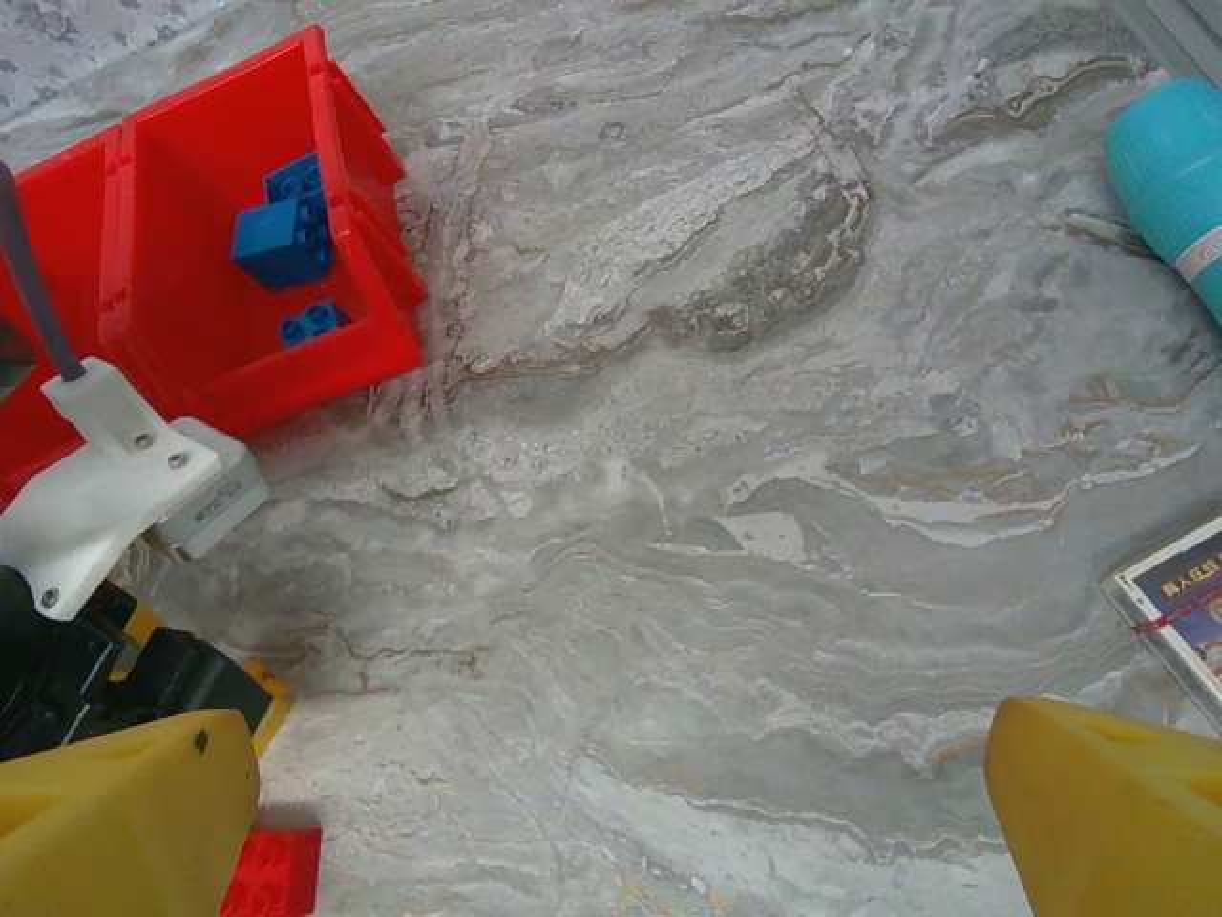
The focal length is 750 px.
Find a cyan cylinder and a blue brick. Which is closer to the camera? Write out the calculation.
Cyan cylinder: pixel (1165, 142), depth: about 26.7 cm
Blue brick: pixel (281, 239), depth: about 38.7 cm
Comparison: 26.7 < 38.7
Answer: cyan cylinder
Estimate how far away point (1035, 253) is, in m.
0.306
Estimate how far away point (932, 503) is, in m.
0.283
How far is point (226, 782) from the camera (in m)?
0.088
